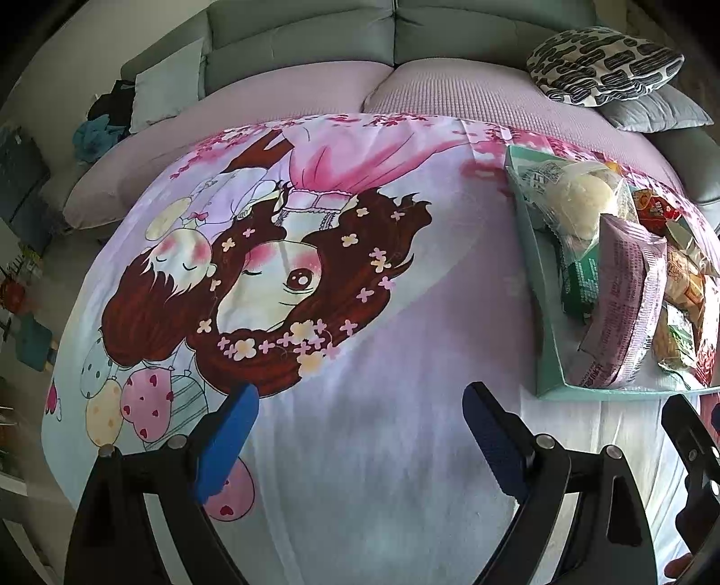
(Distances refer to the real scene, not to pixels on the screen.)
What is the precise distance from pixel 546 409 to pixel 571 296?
0.072m

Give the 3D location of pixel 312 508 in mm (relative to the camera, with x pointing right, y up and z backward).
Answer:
(-25, -105, -118)

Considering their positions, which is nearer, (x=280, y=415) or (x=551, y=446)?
(x=551, y=446)

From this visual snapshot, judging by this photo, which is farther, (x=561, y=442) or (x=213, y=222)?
(x=213, y=222)

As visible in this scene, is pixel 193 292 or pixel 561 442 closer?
pixel 561 442

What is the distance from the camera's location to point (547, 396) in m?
0.121

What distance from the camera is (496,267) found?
0.566ft

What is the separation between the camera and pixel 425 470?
0.122 metres

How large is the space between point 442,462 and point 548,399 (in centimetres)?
7.2

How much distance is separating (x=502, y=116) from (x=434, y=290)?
351 millimetres

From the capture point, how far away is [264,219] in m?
0.224

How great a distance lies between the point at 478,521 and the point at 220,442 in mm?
129

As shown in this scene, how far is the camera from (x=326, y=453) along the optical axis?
133mm

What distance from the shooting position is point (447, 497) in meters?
0.113

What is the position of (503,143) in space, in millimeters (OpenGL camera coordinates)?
(173, 199, -253)

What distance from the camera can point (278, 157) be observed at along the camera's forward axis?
0.269 meters

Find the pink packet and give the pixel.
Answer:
[625,296]

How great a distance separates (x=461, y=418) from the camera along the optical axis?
13.2cm

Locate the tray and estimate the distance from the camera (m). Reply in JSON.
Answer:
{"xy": [546, 324], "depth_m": 0.124}
